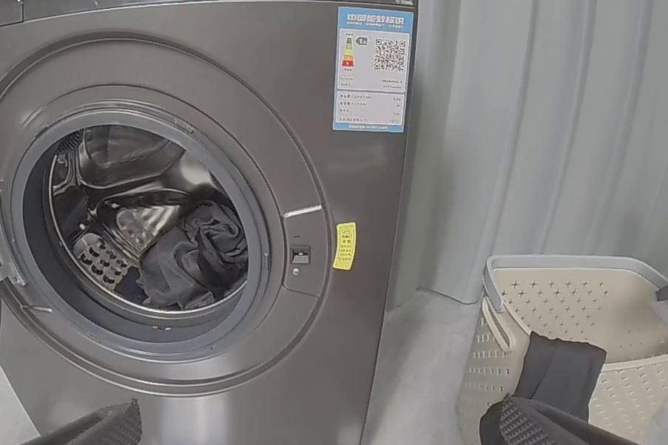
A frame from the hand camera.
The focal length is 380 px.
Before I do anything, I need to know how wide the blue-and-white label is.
65 mm
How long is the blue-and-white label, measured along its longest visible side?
110 mm
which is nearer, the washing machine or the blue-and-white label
the blue-and-white label
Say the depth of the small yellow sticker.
398 mm
